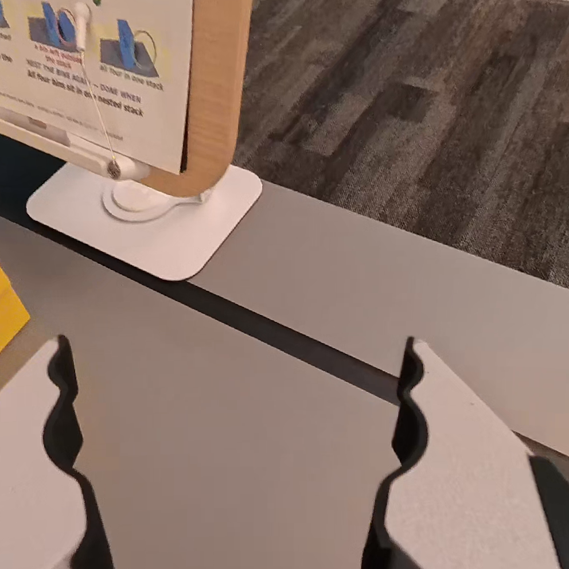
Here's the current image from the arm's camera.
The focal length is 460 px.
Input: Work out how far pixel (515, 258) is from the camera's viewpoint. Round it. Tell me briefly.
Output: Roughly 5 ft from the viewpoint.
Input: Work out how far pixel (456, 119) is from the camera's viewpoint. Round it. Tell me briefly.
Output: Roughly 6 ft from the viewpoint.
Input: Work out how far pixel (469, 119) is from the camera's viewpoint. Round it. Tell me briefly.
Output: Roughly 6 ft from the viewpoint.
Input: Work out how far pixel (353, 0) is from the camera's viewpoint. Round it. Tell me briefly.
Output: Roughly 8 ft from the viewpoint.
Input: Work out how far pixel (310, 164) is from the camera's viewpoint. Round it. Tell me briefly.
Output: Roughly 6 ft from the viewpoint.
Input: Not the pixel distance, the real one: how far is pixel (124, 331) from pixel (310, 164)? Round it. Tell me briefly.
Output: I get 4 ft.
Input: dist pixel (353, 0) to pixel (456, 119)? Round it. Tell me briefly.
Output: Close to 3 ft.
